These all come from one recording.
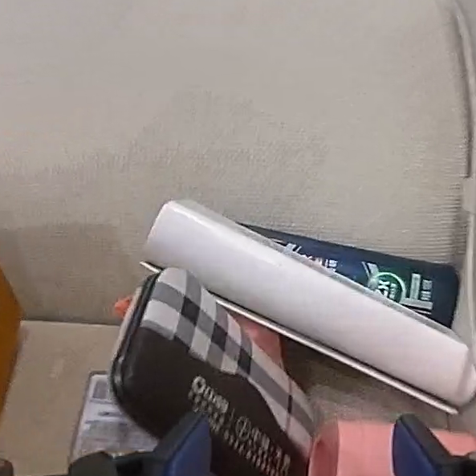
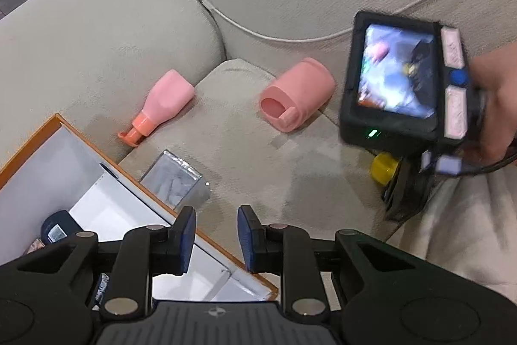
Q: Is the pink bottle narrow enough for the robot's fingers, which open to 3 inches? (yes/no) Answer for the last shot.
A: yes
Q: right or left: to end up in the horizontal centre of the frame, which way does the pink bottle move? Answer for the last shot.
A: right
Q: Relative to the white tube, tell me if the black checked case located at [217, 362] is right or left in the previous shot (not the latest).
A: left
